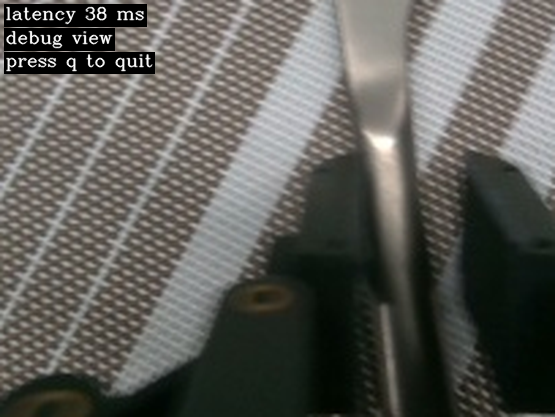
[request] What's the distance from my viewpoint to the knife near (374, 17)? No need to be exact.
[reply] I'd say 11 cm.
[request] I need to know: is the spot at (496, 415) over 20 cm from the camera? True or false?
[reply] False
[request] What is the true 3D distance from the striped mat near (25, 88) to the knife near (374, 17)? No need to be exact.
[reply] Just about 7 cm.
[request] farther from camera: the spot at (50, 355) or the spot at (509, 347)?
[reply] The spot at (50, 355) is deeper.
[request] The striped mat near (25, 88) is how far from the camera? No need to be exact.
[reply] It's roughly 12 cm from the lens.
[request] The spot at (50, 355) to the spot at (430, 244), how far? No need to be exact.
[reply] Somewhere around 7 cm.
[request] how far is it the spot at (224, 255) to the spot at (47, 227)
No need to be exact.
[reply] I get 3 cm.
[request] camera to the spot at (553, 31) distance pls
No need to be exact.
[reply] The spot at (553, 31) sits about 11 cm away.
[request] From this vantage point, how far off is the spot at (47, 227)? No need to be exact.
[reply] Approximately 12 cm.
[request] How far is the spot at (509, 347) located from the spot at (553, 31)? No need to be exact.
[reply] Around 7 cm.
